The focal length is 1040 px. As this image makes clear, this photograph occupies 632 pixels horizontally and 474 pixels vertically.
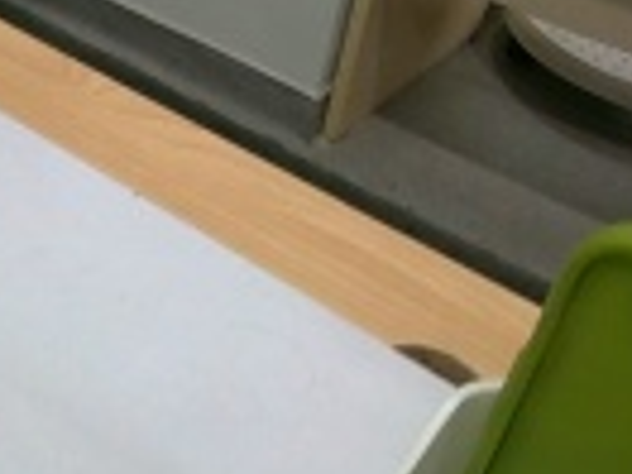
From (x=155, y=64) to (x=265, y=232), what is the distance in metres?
1.327

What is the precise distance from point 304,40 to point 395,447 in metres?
1.317

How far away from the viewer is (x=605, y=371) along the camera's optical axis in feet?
0.866

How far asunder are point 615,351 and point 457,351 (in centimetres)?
21.1

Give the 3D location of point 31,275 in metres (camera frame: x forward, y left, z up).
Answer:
(0.413, 0.115, -0.016)

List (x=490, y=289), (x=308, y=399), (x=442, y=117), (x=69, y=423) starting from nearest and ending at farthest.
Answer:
(x=69, y=423) < (x=308, y=399) < (x=490, y=289) < (x=442, y=117)

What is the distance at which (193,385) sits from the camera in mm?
390

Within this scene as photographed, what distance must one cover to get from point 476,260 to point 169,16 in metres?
0.652

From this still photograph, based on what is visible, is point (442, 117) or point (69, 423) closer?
point (69, 423)

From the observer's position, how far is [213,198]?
0.515 metres

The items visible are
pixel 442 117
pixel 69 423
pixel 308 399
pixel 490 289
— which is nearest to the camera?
pixel 69 423

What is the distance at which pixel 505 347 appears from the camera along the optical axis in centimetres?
47.9

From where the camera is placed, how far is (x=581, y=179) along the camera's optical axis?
180.2 centimetres

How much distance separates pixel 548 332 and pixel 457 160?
59.87 inches

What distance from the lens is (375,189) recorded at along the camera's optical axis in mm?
1651

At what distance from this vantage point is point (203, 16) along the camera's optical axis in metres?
1.727

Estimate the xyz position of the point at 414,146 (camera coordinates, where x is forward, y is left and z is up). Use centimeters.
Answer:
(177.5, -15.3, 15.3)

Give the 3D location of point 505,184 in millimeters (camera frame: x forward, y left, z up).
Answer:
(1735, -287, 88)

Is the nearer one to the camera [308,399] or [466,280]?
[308,399]

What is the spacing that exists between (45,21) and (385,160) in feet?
2.131

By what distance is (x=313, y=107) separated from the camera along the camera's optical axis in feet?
5.584

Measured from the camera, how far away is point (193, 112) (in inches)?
66.79

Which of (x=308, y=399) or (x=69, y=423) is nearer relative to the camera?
(x=69, y=423)
